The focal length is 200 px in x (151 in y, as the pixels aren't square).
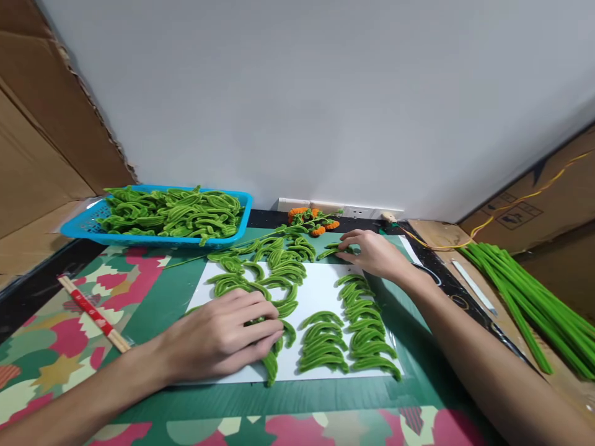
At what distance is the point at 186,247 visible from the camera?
1.235 feet

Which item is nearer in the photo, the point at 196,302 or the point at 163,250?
the point at 196,302

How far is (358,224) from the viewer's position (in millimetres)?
540

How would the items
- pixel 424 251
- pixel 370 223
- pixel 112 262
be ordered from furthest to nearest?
pixel 370 223, pixel 424 251, pixel 112 262

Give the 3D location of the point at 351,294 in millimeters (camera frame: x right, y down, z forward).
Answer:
(91, 158, 332)

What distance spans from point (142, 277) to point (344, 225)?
17.19 inches

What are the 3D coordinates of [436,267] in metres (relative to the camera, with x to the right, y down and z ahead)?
(0.307, 0.131, 0.438)

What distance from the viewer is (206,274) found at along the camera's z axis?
344 mm

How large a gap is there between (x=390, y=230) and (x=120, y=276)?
58.9 cm

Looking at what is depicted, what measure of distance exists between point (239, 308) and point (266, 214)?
1.138 ft

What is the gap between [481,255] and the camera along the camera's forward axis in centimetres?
45.3

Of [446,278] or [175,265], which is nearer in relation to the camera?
[175,265]

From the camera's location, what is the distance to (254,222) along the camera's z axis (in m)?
0.522

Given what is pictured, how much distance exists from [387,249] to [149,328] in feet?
1.219

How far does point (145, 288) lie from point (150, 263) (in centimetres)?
5.8

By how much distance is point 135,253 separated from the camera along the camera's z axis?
1.189 ft

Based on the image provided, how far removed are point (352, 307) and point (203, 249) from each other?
30.0cm

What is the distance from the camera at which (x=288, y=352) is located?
0.264 meters

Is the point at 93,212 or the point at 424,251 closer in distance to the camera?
the point at 93,212

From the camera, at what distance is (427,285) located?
28.4cm

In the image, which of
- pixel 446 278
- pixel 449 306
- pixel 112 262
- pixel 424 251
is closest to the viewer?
pixel 449 306

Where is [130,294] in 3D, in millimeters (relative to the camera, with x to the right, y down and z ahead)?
(-250, 142, 299)

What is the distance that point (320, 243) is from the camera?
45.3 centimetres
